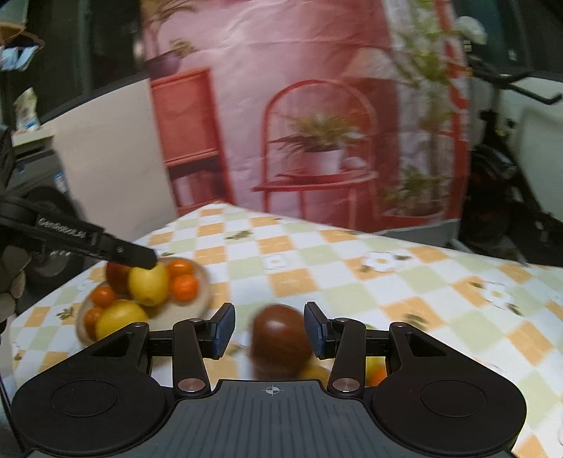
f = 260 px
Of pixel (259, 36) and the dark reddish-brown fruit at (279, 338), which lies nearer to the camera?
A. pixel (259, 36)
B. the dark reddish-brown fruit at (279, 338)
B. the dark reddish-brown fruit at (279, 338)

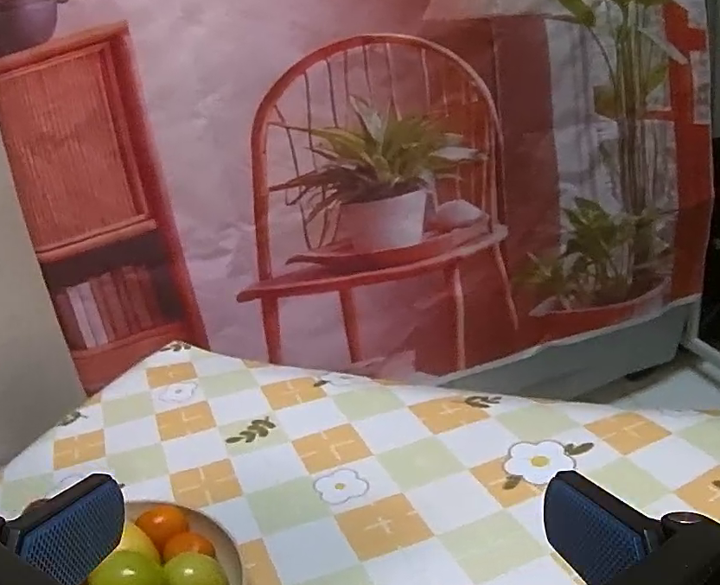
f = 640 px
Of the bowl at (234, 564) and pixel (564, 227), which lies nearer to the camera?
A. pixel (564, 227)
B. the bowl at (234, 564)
B. the bowl at (234, 564)

